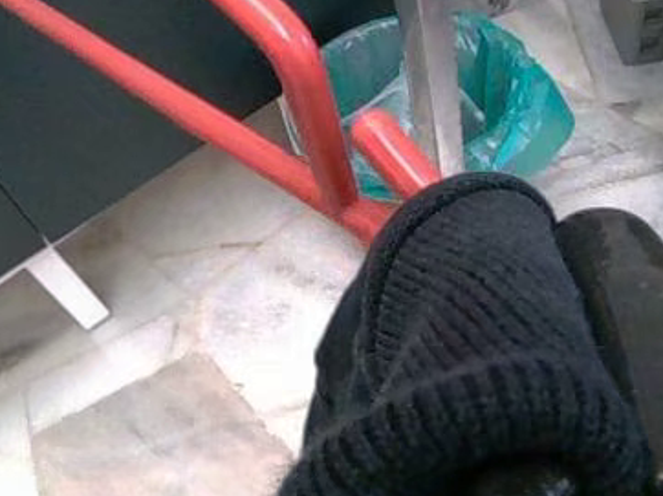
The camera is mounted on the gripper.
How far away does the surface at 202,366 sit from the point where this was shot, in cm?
That's 95.0 centimeters.

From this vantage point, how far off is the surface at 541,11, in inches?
That's 49.3 inches.

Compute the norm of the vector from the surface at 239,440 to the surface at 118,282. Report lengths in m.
Estimated: 0.316 meters.

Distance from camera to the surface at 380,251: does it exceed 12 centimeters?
No

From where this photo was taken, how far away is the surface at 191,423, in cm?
Around 90.4 centimeters.

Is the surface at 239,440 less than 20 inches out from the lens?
No

